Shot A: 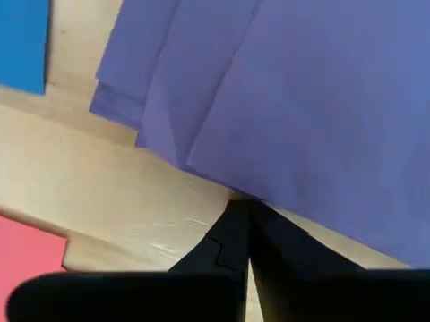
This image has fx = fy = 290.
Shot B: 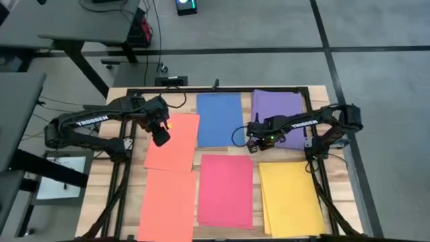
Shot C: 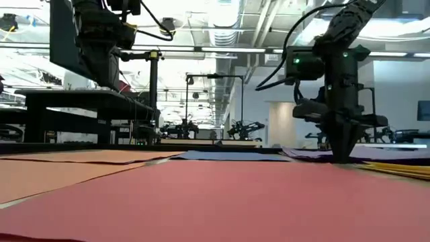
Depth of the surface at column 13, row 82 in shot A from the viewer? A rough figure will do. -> Approximately 4 inches.
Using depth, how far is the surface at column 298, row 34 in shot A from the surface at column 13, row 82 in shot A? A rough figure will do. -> Approximately 4 inches.
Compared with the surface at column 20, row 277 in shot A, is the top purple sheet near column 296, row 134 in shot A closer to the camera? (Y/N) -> Y.
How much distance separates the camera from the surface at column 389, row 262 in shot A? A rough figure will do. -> Approximately 4 inches.
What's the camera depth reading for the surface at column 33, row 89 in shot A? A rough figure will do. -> Approximately 4 inches.
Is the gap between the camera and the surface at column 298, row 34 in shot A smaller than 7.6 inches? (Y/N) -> Y.
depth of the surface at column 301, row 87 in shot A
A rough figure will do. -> Approximately 4 inches.
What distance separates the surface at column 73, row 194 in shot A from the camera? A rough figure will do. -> Approximately 4 inches.
